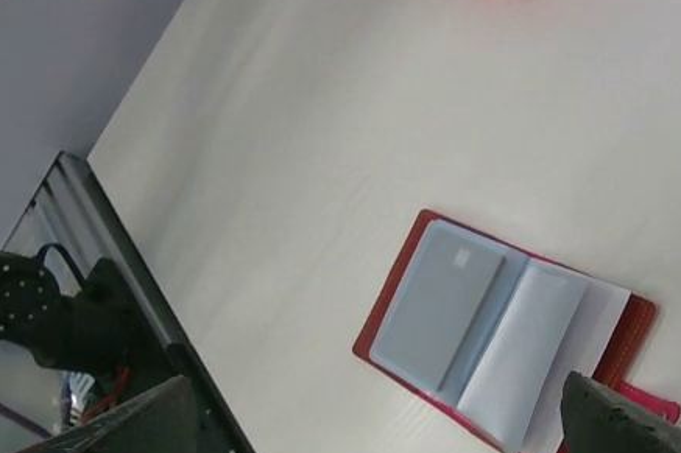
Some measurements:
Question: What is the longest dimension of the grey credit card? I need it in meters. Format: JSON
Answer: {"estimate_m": 0.091}

